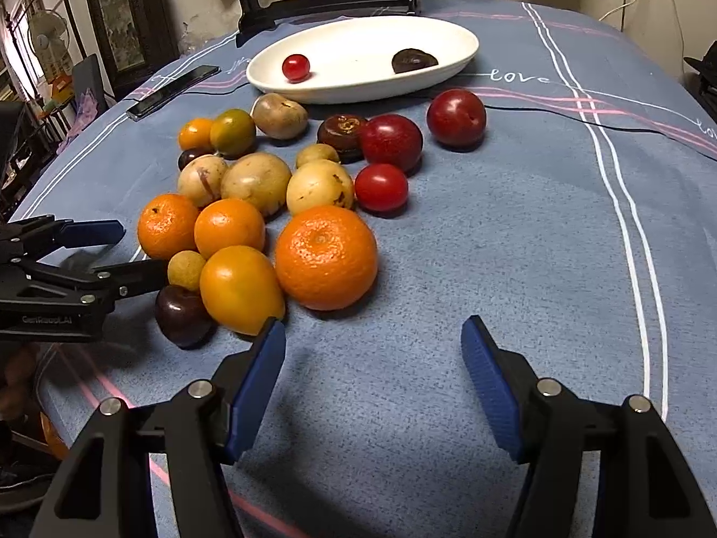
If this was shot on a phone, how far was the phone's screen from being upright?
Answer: About 53°.
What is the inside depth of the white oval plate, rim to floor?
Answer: About 3 cm.
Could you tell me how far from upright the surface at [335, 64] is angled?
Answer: About 87°.
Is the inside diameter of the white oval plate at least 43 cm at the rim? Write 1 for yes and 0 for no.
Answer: 0
